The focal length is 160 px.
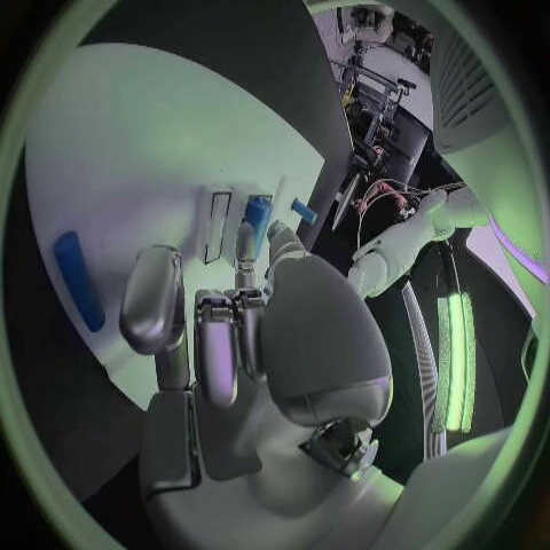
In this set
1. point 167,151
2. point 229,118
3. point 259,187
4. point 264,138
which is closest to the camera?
point 167,151

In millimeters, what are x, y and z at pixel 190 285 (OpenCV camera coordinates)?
(-81, 10, 143)

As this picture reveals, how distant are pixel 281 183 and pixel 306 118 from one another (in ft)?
0.27

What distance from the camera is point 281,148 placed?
15.5cm

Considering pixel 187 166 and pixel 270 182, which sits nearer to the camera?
pixel 187 166

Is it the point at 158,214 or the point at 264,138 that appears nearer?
the point at 158,214

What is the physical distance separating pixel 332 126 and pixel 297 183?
137mm

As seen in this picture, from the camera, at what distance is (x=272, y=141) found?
0.14m

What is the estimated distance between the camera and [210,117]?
0.08m

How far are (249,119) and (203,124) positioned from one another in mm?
43

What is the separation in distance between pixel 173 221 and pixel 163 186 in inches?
0.94

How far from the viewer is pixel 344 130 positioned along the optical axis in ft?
0.99

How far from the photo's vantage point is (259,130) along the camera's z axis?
116mm

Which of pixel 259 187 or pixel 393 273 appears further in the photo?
pixel 393 273

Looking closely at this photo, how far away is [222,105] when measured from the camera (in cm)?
7.9

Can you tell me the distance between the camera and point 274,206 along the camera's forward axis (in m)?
0.20

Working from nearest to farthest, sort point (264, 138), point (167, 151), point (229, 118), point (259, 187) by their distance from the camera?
point (167, 151)
point (229, 118)
point (264, 138)
point (259, 187)

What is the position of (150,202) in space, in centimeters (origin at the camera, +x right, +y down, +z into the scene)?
(-7.5, -3.5, 7.4)

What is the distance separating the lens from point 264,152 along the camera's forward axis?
0.14m

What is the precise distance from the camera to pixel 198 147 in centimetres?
8.3

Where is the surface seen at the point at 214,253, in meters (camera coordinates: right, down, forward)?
(-0.053, -0.015, 0.138)

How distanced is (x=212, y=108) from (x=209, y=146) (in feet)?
0.07

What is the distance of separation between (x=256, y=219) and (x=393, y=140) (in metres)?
1.54
